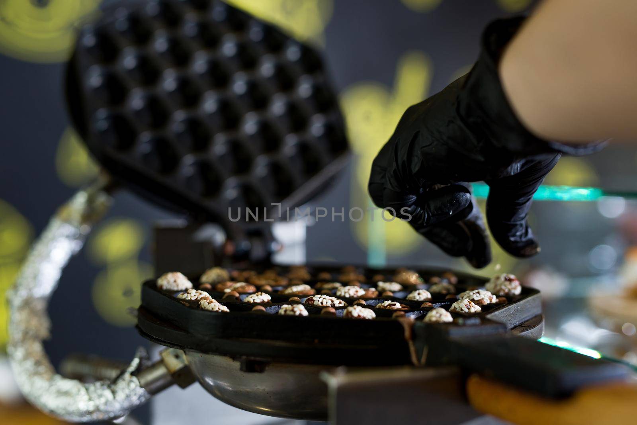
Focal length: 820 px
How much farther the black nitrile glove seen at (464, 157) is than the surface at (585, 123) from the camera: 0.065 m.
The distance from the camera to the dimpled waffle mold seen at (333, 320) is 0.386 m.
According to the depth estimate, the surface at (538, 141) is 0.365 m from the camera.
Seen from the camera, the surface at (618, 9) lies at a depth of 0.324 m.
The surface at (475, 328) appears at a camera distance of 0.370 m.
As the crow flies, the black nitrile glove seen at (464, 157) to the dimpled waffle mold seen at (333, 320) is 0.105 m.
